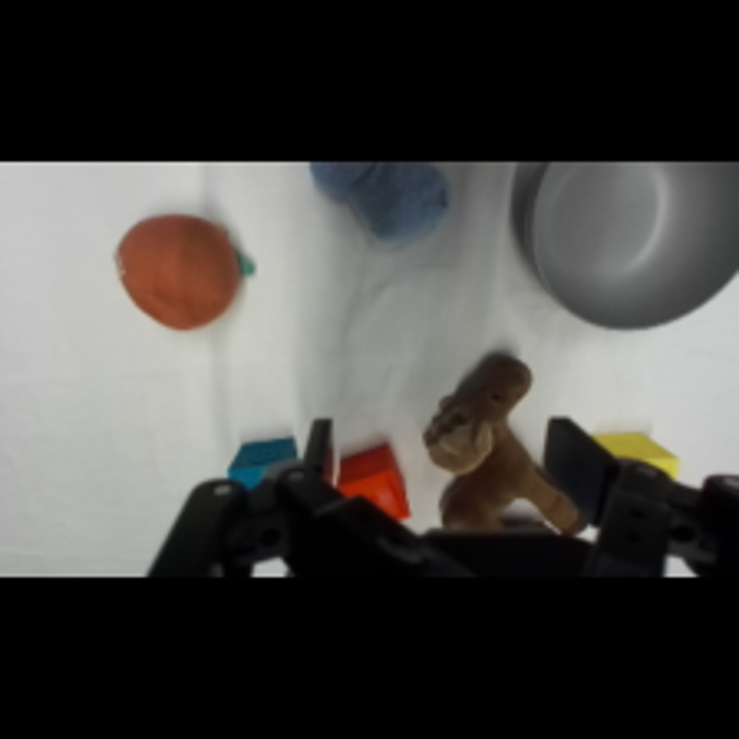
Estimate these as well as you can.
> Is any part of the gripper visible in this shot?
Yes, its black fingers show along the bottom.
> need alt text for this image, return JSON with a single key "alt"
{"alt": "Robot gripper over a white cloth with plush toys, colored blocks and a grey round container"}
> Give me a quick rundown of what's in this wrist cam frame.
The view looks down on a white cloth with black gripper fingers along the bottom. A brown plush animal lies between the fingers, with blue, red and yellow blocks nearby. Farther up are a round orange plush, a blue soft-looking item cut off by the frame edge, and a round grey bowl or pan.
> Is the yellow cube at <635, 450> out past 23 cm from the camera? (yes/no)
Yes
> Determine the distance from point <295, 272> to the yellow cube at <635, 450>. [centimetres] A rough figure will do.
That's roughly 38 cm.
> Estimate the camera's range to point <453, 367>. [centimetres] A rough figure will do.
Roughly 40 cm from the viewpoint.
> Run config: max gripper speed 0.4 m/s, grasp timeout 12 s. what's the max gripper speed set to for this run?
0.4 m/s
